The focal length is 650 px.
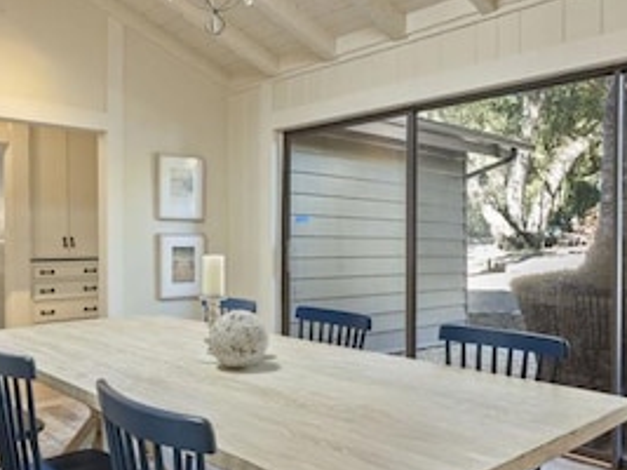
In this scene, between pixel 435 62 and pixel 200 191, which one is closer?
pixel 435 62

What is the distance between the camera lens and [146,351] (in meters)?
2.51

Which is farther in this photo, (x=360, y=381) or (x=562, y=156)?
(x=562, y=156)

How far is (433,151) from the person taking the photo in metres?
4.40

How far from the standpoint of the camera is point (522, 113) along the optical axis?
3949 mm

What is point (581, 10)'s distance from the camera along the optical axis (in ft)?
11.6

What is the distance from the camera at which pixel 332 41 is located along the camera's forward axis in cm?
461

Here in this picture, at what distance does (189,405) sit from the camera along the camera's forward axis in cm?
175

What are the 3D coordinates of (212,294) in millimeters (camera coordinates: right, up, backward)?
(-401, -232, -2462)

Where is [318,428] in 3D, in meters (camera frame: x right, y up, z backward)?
(0.00, -0.48, -1.60)

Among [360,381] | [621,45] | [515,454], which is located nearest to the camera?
[515,454]

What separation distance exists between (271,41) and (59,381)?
3.54 m

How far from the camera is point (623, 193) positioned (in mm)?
3602

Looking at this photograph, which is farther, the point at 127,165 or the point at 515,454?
the point at 127,165

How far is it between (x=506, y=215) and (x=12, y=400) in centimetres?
305

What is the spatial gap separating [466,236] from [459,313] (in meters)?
0.49

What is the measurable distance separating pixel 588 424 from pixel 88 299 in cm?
505

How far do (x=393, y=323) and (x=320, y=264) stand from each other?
81 cm

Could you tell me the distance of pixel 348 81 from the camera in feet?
15.1

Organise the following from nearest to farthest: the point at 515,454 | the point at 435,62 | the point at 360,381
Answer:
the point at 515,454
the point at 360,381
the point at 435,62

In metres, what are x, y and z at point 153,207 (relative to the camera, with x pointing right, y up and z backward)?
(-1.28, 0.21, -4.99)

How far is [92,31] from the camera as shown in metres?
4.61

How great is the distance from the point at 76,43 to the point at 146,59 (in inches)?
23.9
